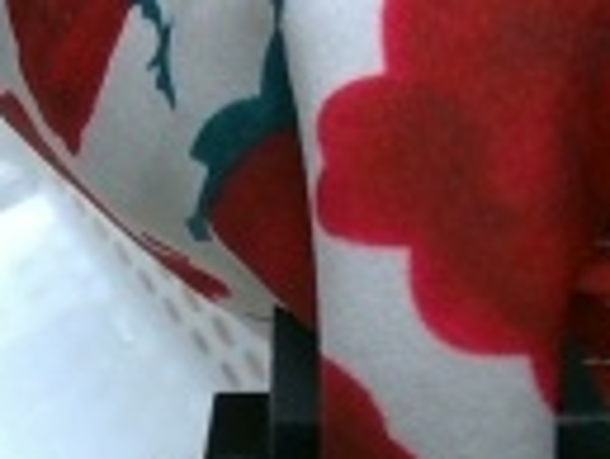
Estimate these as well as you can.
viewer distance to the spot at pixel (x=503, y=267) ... 7.4 centimetres
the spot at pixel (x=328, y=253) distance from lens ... 7.6 centimetres
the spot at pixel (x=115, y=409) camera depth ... 26.9 centimetres
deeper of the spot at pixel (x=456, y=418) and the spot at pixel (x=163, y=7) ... The spot at pixel (x=163, y=7)
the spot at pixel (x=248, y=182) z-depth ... 9.3 centimetres
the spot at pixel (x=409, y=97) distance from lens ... 7.5 centimetres
